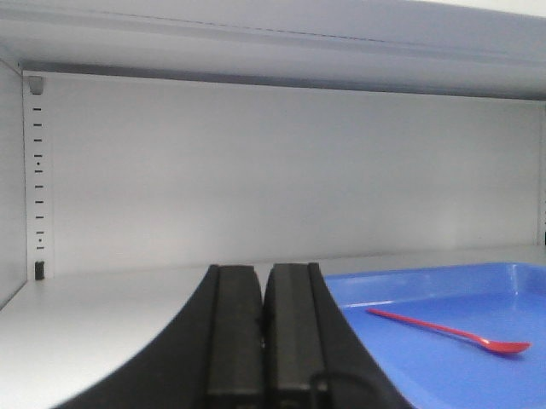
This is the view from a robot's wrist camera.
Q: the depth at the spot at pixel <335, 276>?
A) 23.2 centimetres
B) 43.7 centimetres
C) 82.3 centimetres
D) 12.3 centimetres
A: B) 43.7 centimetres
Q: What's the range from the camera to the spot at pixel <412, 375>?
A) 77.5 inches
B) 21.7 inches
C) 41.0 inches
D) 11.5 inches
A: D) 11.5 inches
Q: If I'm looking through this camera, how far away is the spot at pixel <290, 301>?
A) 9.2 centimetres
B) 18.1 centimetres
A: A) 9.2 centimetres
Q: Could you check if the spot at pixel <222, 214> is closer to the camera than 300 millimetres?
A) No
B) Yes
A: A) No
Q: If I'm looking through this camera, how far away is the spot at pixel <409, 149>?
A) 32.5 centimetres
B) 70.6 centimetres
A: B) 70.6 centimetres
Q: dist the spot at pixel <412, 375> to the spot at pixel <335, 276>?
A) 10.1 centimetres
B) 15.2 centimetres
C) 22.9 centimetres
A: B) 15.2 centimetres
